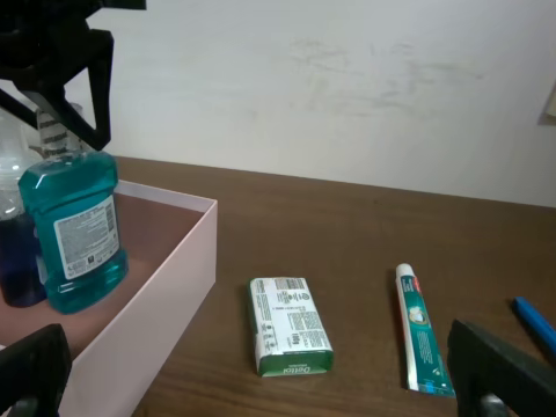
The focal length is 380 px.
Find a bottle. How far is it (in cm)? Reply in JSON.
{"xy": [68, 184], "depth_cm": 28.0}
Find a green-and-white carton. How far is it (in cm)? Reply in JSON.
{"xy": [292, 343], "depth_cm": 28.1}
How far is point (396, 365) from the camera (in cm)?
30.3
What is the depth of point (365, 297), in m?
0.375
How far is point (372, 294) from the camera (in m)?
0.378
